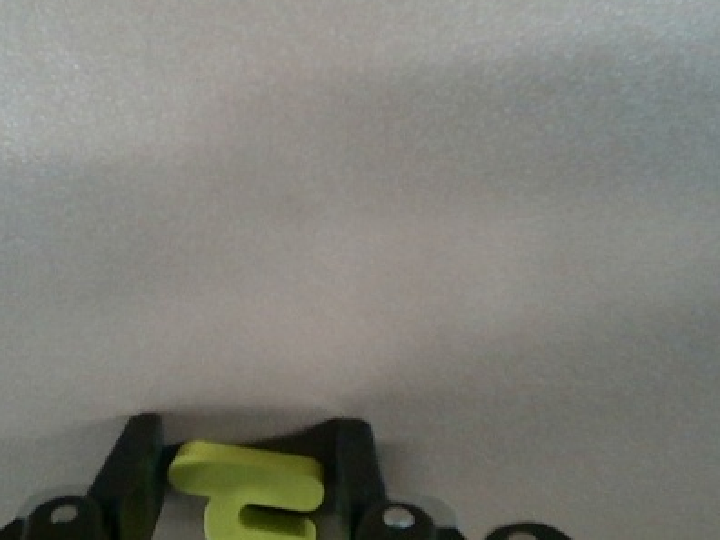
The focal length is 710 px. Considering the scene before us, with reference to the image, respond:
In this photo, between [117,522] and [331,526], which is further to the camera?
[331,526]

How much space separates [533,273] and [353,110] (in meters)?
0.051

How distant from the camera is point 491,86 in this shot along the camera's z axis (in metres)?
0.143

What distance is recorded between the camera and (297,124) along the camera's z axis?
0.142 meters

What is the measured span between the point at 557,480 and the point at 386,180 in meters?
0.077

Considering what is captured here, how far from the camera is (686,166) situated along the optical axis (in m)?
0.150

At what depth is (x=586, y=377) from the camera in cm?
15.9

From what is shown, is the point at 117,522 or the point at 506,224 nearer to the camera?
the point at 117,522

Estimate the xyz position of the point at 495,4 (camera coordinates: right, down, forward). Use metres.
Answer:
(0.027, -0.053, 0.140)

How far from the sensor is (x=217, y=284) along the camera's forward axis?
0.486ft

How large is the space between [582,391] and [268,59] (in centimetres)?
9.8

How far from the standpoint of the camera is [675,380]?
161 millimetres

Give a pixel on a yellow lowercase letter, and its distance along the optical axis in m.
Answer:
(246,499), 0.152 m

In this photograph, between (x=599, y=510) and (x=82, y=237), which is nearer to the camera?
(x=82, y=237)

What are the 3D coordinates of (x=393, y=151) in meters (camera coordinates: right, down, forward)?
(0.007, -0.024, 0.145)

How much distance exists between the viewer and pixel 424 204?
0.485 ft

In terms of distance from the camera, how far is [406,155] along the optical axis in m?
0.145

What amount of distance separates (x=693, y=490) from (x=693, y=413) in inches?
0.71
